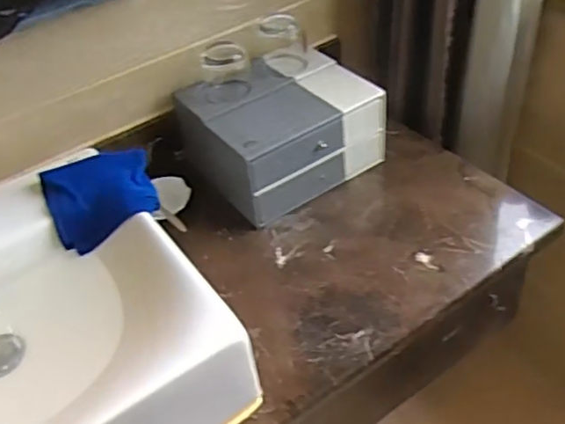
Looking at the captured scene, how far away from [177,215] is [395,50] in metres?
0.528

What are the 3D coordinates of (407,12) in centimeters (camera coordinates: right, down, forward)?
(22.1, -35.3, 107.5)

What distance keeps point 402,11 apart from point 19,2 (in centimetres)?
64.4

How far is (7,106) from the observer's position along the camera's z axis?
2.848 ft

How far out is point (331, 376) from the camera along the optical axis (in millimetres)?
715

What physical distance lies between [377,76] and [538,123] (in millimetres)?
312

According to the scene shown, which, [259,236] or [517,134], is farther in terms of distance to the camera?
[517,134]

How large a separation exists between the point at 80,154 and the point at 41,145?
0.326 feet

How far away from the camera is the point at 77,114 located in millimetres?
939

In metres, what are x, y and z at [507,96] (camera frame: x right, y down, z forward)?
(0.400, -0.206, 1.079)

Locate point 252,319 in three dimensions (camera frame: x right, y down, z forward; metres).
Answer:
(-0.038, 0.138, 0.774)

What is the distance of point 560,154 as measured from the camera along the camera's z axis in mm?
1125

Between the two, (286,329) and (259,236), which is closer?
(286,329)

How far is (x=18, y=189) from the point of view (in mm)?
802

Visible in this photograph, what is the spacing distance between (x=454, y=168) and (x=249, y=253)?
14.16 inches

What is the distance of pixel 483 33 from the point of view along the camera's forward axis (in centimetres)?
101.5

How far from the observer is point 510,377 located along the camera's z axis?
4.328 ft

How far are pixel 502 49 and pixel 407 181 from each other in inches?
11.32

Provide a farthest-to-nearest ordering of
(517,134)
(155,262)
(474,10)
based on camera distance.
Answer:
(517,134) > (474,10) > (155,262)

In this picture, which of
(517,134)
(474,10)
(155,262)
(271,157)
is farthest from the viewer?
(517,134)

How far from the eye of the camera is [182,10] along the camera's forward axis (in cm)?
95.1

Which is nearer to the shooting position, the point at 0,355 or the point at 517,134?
the point at 0,355

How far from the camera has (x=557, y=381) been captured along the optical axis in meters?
1.304
